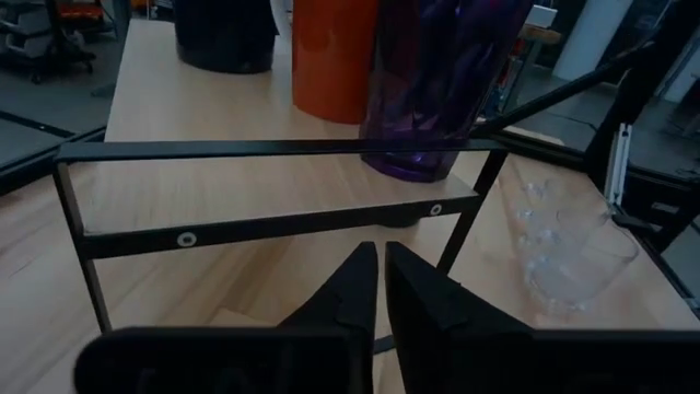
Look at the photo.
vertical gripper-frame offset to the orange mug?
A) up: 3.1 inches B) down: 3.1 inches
A
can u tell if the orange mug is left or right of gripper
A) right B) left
B
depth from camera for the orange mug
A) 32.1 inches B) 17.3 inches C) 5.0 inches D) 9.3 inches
D
